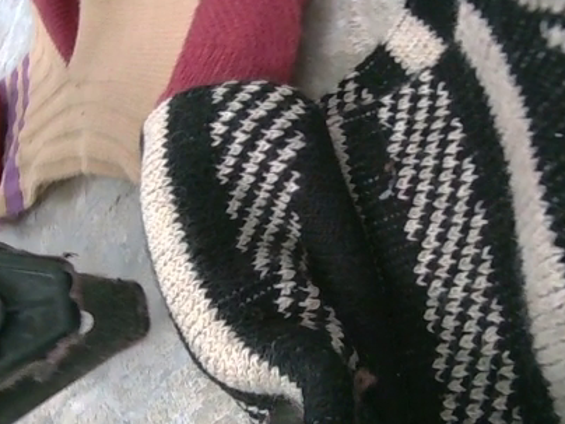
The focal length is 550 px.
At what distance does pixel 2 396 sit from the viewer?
150 mm

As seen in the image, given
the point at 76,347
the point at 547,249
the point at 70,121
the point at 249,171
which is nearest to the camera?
the point at 547,249

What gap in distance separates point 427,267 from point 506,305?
1.7cm

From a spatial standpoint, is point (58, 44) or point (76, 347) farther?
point (58, 44)

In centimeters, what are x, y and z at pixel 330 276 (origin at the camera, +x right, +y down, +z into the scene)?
(0.9, 1.2, 10.0)

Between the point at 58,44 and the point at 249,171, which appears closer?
the point at 249,171

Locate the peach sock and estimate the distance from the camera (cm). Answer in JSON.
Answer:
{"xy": [126, 80], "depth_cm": 19.6}

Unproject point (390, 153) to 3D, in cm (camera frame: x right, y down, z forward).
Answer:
(2.2, -1.2, 10.8)

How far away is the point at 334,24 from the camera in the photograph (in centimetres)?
13.3

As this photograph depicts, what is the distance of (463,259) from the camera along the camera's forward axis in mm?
95

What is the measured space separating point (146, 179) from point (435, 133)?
56 mm

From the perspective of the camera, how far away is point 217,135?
0.344 feet

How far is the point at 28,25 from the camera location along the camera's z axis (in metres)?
0.357

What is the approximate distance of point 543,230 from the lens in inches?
3.26

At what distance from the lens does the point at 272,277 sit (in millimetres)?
95

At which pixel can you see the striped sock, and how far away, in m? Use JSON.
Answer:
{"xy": [533, 165], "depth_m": 0.085}

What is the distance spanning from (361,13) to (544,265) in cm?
7.4

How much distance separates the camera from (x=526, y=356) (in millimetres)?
83
